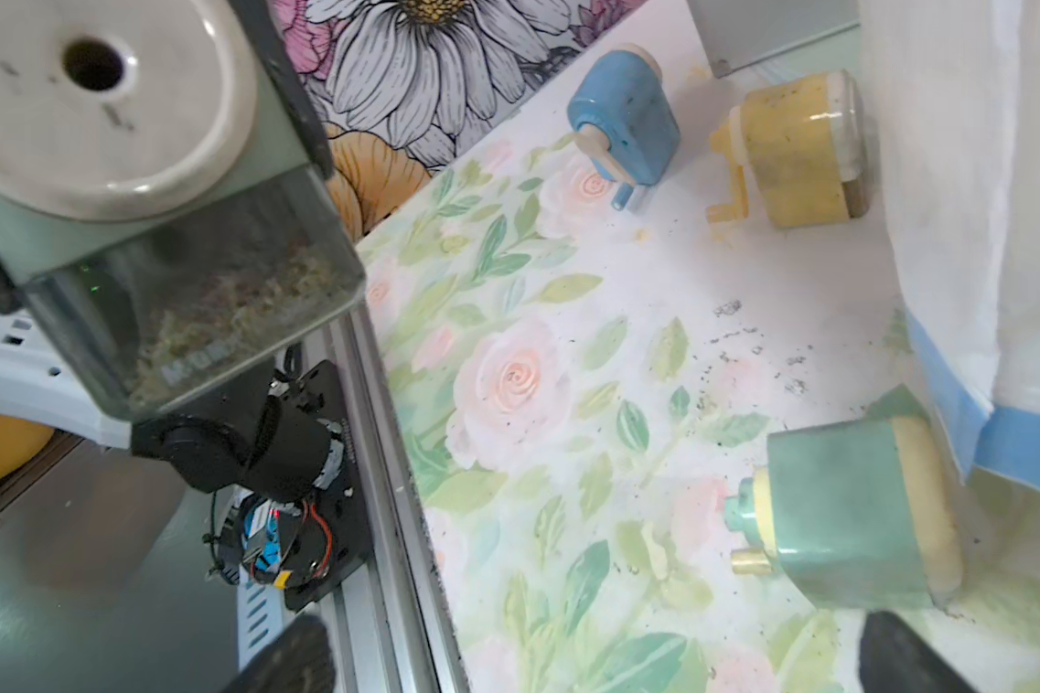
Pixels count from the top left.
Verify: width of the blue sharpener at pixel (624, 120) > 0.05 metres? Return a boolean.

True

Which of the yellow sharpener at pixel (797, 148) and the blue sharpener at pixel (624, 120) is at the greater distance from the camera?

The blue sharpener

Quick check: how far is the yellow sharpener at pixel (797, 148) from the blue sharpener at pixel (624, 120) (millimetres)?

133 millimetres

